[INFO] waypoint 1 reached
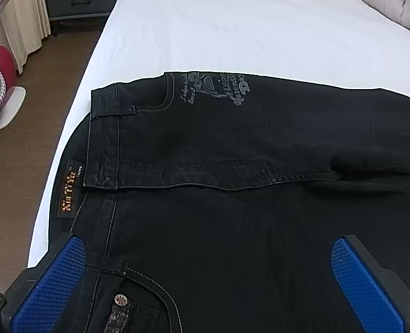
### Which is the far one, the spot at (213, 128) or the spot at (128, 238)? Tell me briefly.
Probably the spot at (213, 128).

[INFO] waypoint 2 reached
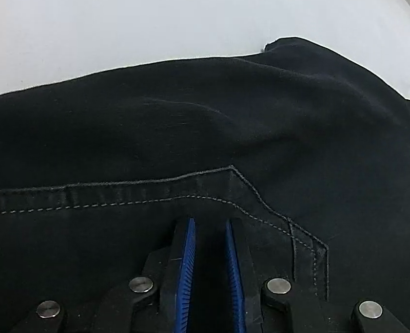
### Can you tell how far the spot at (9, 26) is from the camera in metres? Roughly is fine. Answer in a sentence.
I'd estimate 0.14m.

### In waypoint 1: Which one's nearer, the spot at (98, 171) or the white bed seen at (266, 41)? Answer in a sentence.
The spot at (98, 171) is in front.

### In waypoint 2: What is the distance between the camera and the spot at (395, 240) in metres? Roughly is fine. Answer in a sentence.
The camera is 0.17m from the spot at (395, 240).

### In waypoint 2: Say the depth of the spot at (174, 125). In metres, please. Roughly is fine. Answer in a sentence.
It's roughly 0.12m from the lens.

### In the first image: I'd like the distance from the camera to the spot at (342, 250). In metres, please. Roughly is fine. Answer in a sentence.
I'd say 0.10m.

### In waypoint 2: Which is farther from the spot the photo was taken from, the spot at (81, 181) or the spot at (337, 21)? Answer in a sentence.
The spot at (337, 21) is more distant.

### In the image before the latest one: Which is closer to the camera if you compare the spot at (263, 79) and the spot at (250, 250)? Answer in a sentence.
The spot at (250, 250) is in front.

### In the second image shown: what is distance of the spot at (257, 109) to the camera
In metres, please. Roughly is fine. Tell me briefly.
Approximately 0.15m.

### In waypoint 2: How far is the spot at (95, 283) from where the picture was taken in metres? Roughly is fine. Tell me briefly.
Close to 0.10m.

